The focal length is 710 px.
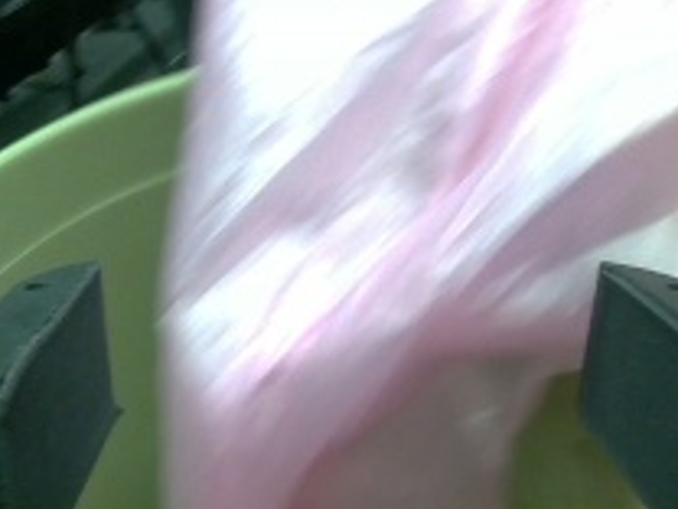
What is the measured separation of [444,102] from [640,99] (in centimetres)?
3.0

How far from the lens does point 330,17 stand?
121mm

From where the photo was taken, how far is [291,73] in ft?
0.38

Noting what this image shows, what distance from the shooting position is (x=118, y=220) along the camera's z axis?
244 mm

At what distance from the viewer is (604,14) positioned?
0.13 metres

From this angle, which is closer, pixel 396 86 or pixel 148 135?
pixel 396 86

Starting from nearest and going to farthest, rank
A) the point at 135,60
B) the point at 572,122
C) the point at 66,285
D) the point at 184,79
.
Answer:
the point at 66,285, the point at 572,122, the point at 184,79, the point at 135,60

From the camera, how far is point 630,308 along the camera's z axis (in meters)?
0.09

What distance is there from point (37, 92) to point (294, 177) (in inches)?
90.70

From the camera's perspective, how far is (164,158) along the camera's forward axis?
0.797 ft

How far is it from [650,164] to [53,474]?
3.74 inches

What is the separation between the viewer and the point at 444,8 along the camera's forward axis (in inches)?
4.97

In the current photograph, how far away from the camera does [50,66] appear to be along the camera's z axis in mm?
2023

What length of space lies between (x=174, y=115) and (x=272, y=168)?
14.2 cm

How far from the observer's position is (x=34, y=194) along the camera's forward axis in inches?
8.97

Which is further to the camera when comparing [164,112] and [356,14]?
[164,112]

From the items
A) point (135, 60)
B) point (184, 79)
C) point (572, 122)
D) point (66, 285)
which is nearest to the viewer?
point (66, 285)

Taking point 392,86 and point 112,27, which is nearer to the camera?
point 392,86

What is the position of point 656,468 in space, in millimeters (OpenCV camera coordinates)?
(38, 26, 87)

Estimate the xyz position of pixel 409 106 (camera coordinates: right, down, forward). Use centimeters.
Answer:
(1.1, -2.3, 11.4)

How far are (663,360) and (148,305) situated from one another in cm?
20.0

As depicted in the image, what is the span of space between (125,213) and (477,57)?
15.8 cm

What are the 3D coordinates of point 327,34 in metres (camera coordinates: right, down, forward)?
(-0.002, -0.036, 0.119)
